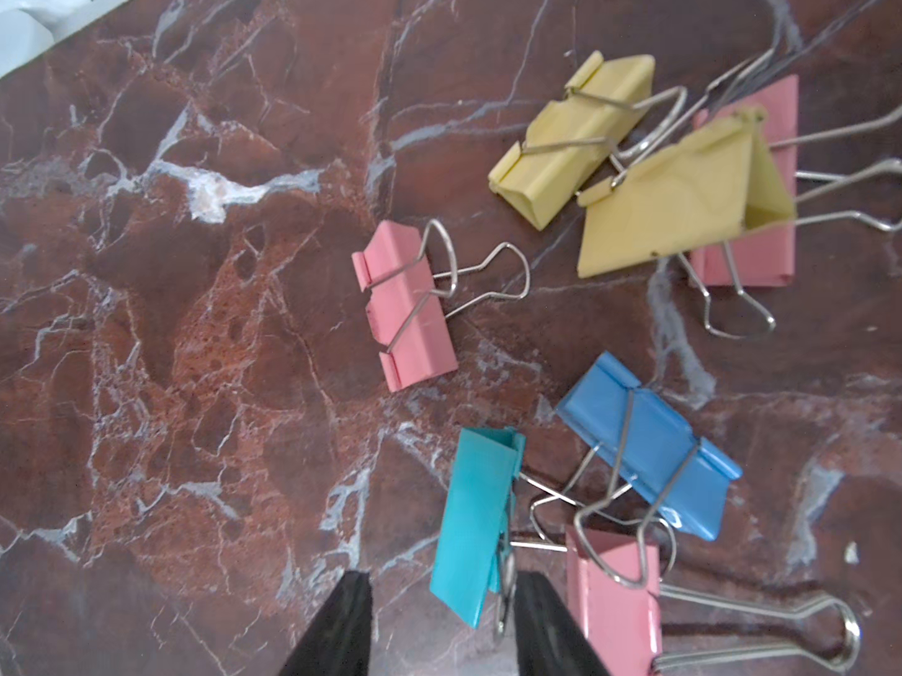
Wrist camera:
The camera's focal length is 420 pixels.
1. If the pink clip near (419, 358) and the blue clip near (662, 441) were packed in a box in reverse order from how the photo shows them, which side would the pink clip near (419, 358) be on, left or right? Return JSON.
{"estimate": "right"}
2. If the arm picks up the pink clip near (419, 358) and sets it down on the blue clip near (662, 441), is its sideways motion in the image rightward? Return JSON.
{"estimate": "yes"}
